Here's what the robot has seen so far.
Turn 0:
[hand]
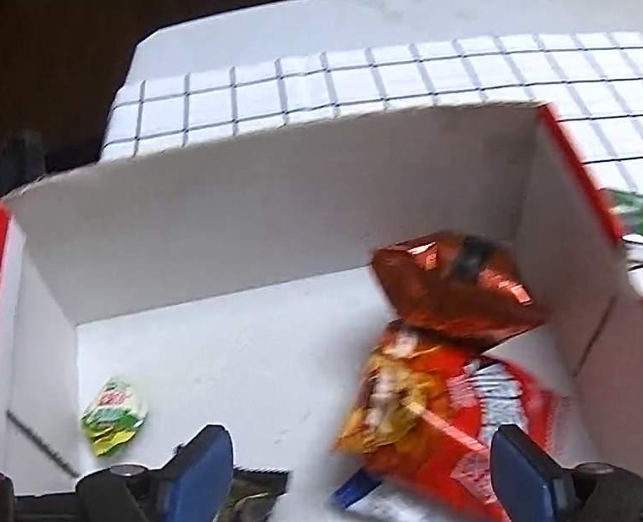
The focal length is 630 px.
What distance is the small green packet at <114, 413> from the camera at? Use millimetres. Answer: 307 mm
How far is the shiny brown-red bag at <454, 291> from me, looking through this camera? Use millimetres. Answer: 280 mm
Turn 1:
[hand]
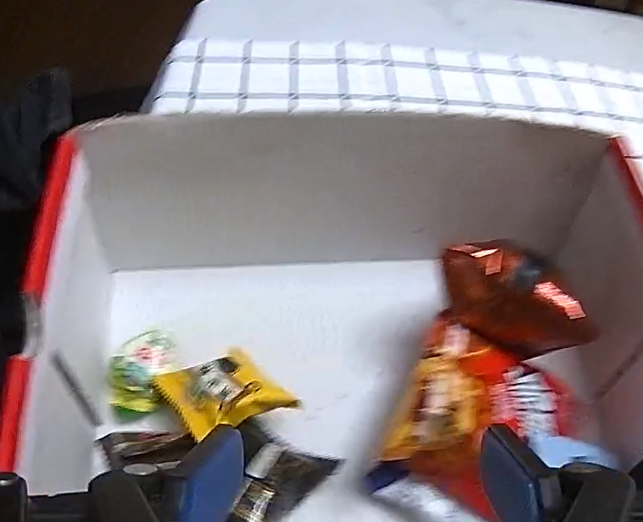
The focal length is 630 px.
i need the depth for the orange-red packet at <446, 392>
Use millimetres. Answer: 265 mm
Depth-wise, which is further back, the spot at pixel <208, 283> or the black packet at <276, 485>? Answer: the spot at pixel <208, 283>
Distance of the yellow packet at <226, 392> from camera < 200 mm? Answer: no
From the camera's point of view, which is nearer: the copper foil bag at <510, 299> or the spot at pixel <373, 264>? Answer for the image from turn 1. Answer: the copper foil bag at <510, 299>
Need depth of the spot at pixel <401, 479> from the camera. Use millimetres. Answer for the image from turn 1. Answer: 282 mm
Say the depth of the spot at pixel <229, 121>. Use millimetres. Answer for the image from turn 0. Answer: 472 mm
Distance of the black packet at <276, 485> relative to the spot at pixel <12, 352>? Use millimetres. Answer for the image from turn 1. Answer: 581 mm
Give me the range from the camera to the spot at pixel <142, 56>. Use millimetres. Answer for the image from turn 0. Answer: 544 mm
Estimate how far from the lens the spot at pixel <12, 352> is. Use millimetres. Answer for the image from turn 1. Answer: 712 mm
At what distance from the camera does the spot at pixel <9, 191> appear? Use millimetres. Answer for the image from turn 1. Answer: 754 mm
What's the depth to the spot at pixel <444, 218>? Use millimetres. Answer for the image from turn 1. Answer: 351 mm
